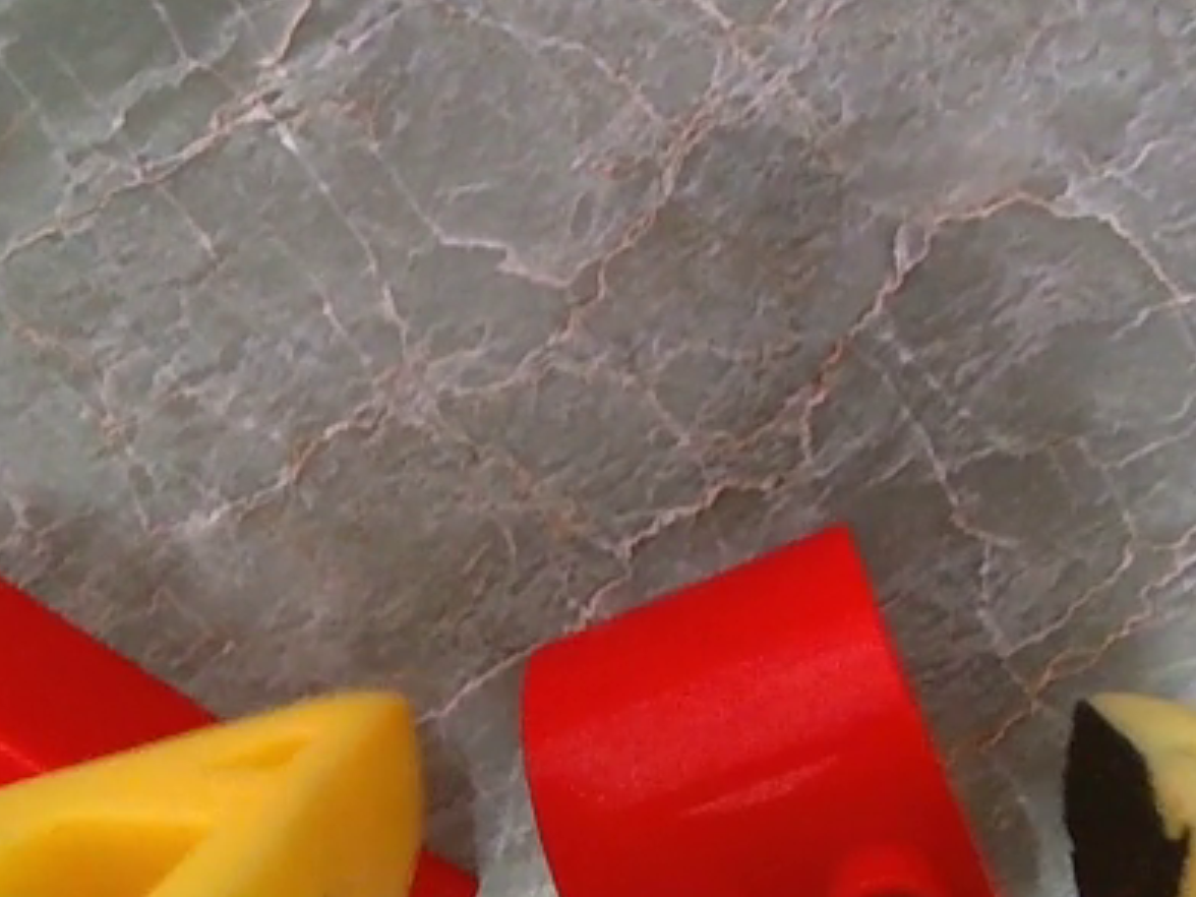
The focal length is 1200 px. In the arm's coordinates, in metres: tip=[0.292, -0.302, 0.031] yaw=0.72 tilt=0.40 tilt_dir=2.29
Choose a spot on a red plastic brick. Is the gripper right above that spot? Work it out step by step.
Red plastic brick: at (758, 840)
Going straight down, the gripper lands at: (726, 761)
Offset right in the image ≈ 0.002 m
Offset up in the image ≈ 0.001 m
Image right, in the arm's axes = (cos(yaw), sin(yaw)) = (cos(0.72), sin(0.72)) = (0.752, 0.659)
Image up, in the arm's axes = (-sin(yaw), cos(yaw)) = (-0.659, 0.752)
Move = offset right × image right + offset up × image up = 0.002 × (0.752, 0.659) + 0.001 × (-0.659, 0.752) = (0.001, 0.002) m
New position = tip + move = (0.292, -0.302) + (0.001, 0.002) = (0.293, -0.300) m
Length of the move = √(0.001² + 0.002²) = 0.002 m
Lined up (within 0.02 m)? 0.002 < 0.02, so yes
